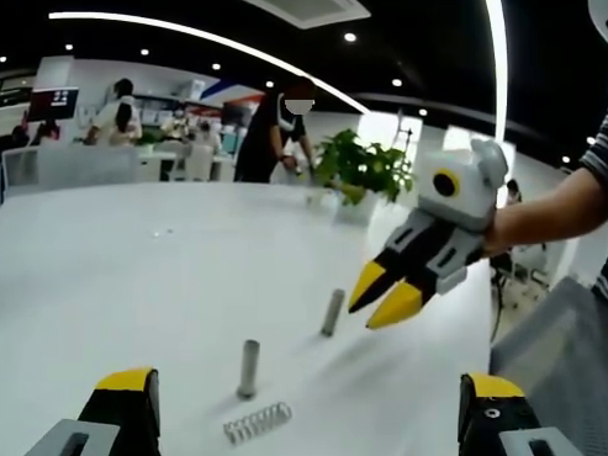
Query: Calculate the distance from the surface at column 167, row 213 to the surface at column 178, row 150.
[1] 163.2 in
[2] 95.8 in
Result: 2
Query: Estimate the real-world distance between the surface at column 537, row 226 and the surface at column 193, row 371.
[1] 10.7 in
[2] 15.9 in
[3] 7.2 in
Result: 2
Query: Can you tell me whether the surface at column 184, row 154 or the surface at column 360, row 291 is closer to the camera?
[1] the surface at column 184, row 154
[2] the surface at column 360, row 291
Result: 2
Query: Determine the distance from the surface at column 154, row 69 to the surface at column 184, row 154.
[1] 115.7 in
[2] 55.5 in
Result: 1
